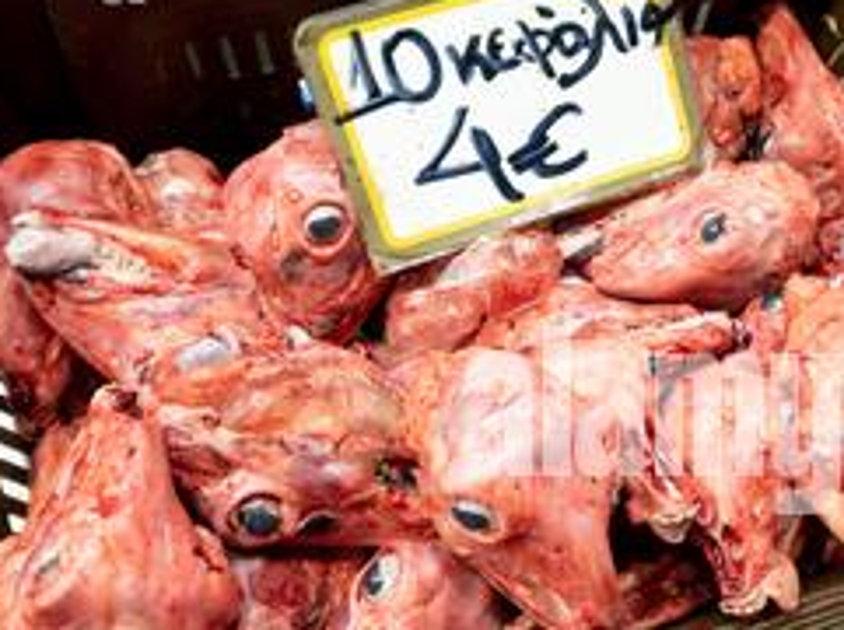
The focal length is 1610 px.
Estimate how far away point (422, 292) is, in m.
0.839
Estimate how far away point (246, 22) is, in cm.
86.2
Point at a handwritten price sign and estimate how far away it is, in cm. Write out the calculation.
Location: (506, 96)
Edges: (337, 145), (681, 43)
Size in the image = sqrt((681 - 337)^2 + (145 - 43)^2) = 359 px
Actual size ≈ 18.4 cm
Distance = focal length * actual size / size in the image = 1610 * 18.4 / 359 = 82.5 cm
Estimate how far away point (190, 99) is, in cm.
89.6
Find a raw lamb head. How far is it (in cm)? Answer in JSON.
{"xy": [110, 600], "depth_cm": 68.9}
